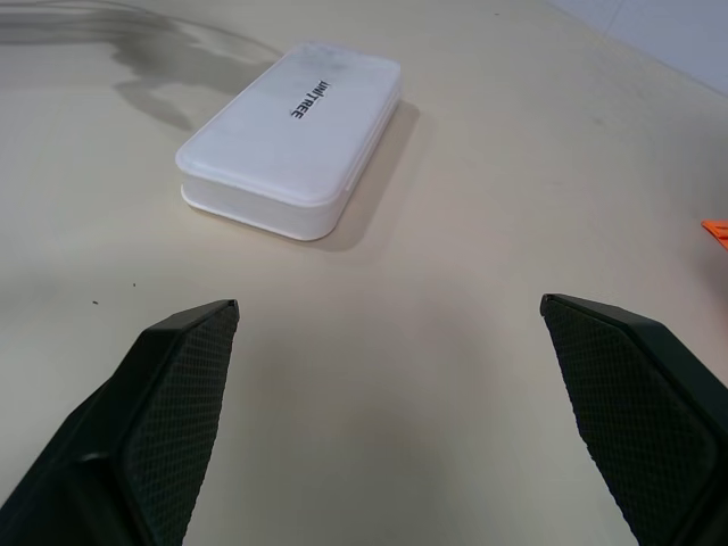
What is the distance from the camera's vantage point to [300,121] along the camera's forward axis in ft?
0.741

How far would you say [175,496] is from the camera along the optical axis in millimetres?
68

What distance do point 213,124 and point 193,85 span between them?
0.096 meters

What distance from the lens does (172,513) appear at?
0.218 feet

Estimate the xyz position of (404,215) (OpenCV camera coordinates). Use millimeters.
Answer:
(25, -31, 241)

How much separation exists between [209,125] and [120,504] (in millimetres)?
190

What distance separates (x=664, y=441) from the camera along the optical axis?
6.3 cm

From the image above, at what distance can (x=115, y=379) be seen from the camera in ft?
0.209

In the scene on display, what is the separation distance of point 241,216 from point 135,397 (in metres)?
0.157

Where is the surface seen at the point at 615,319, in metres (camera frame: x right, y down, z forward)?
(0.044, 0.008, 0.076)

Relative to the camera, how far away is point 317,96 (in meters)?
0.245

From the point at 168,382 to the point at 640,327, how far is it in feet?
0.244

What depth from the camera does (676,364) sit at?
6.5 cm

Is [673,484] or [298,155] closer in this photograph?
[673,484]

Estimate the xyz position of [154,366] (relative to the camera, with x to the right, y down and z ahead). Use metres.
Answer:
(-0.030, 0.014, 0.065)

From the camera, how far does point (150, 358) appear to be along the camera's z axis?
6.7 cm

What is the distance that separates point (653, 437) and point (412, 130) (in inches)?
10.33

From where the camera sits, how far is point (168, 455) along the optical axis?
65 millimetres

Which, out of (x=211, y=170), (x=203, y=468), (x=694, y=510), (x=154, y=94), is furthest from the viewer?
(x=154, y=94)

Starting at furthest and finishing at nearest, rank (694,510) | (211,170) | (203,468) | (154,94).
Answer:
(154,94)
(211,170)
(203,468)
(694,510)

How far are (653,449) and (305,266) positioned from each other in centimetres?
16.0

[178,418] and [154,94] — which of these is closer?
[178,418]
